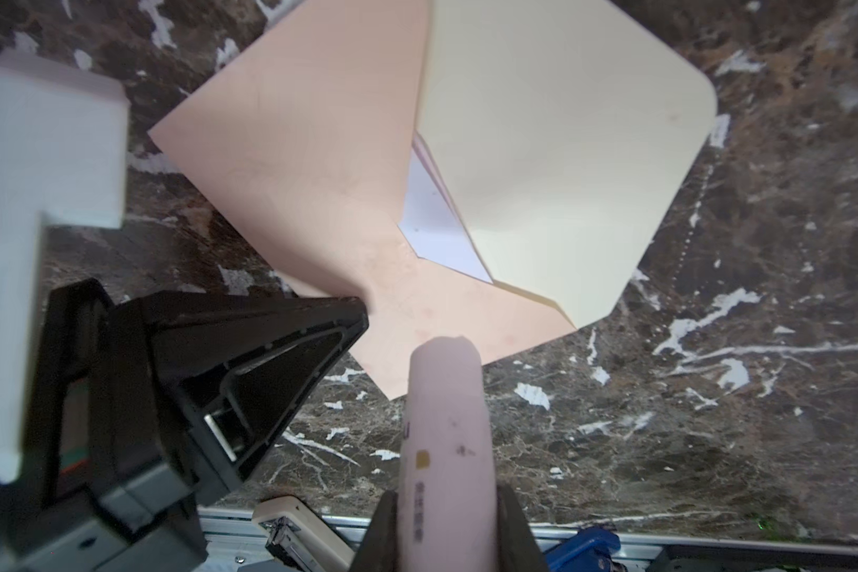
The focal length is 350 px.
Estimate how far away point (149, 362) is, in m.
0.10
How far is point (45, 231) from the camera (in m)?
0.07
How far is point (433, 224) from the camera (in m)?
0.15
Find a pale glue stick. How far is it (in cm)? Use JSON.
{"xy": [447, 543], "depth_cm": 7.3}
